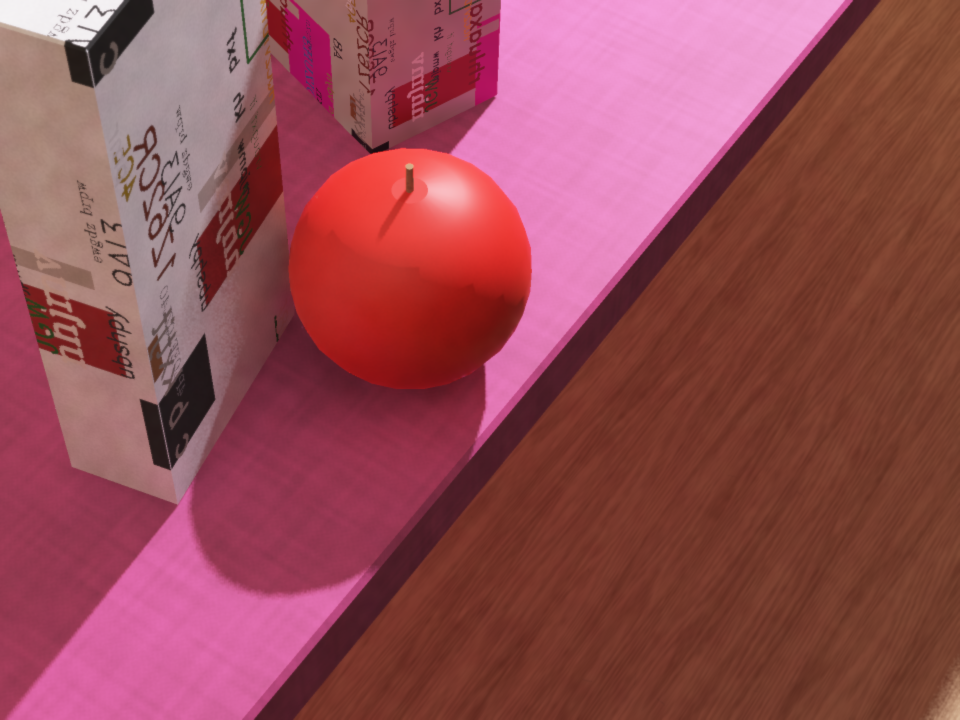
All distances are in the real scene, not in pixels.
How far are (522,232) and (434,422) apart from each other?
0.069m

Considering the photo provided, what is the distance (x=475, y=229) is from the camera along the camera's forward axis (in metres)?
0.529

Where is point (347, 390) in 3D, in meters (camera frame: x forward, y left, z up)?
(0.573, 0.044, -0.010)

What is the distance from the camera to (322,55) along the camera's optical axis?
25.01 inches

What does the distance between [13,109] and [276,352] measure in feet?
0.574

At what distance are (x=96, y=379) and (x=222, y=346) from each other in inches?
1.83

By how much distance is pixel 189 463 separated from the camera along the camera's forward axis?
21.29 inches

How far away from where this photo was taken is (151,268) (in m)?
0.469

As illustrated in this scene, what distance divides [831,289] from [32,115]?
1.331 m

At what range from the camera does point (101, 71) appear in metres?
0.407

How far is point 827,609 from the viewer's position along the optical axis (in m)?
1.451

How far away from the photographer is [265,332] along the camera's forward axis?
22.45 inches

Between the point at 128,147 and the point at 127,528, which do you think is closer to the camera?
the point at 128,147

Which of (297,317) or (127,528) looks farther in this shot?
(297,317)

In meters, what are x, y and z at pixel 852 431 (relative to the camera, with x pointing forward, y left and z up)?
(1.569, -0.337, -0.065)

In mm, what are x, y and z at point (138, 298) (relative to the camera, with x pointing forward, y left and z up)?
(467, 92, 17)

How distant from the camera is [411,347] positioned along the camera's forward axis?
1.739 feet

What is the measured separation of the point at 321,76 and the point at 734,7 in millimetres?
175

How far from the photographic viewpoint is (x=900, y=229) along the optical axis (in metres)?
1.728

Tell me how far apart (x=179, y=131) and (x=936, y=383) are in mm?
1255

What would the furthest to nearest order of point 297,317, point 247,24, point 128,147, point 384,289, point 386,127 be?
point 386,127 > point 297,317 > point 384,289 > point 247,24 > point 128,147

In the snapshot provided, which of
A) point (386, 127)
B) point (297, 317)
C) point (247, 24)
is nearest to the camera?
point (247, 24)
